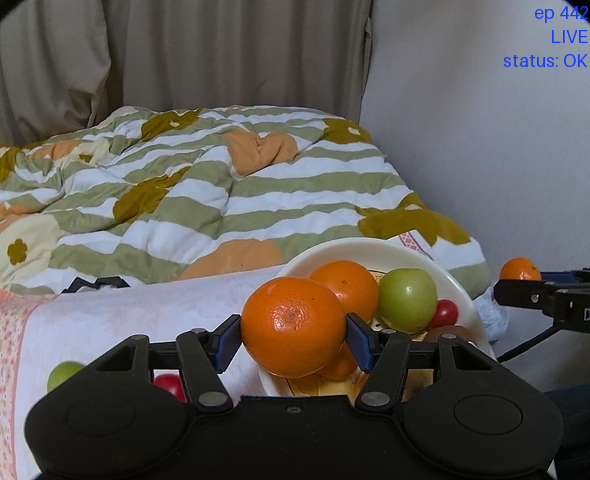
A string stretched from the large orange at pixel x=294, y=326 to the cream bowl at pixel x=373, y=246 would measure 15.6 cm.
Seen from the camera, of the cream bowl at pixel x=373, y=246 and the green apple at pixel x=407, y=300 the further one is the cream bowl.
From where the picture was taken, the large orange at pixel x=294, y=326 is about 12.8 cm away.
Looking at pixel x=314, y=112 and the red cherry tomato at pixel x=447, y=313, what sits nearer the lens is the red cherry tomato at pixel x=447, y=313.
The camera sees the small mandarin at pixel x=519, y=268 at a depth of 14.7 cm.
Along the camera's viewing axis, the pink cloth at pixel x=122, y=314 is 21.6 cm out.
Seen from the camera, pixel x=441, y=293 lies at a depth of 24.2 cm.
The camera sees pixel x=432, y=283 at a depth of 21.2 cm.
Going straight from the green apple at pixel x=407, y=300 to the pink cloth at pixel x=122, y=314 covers 25.0 cm.
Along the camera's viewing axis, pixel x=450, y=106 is 63.9 cm out.
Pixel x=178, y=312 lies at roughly 22.7 cm from the camera.
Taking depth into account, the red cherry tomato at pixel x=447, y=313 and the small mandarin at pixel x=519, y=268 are 8.2 cm apart.
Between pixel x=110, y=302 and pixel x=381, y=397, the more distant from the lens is pixel x=110, y=302.
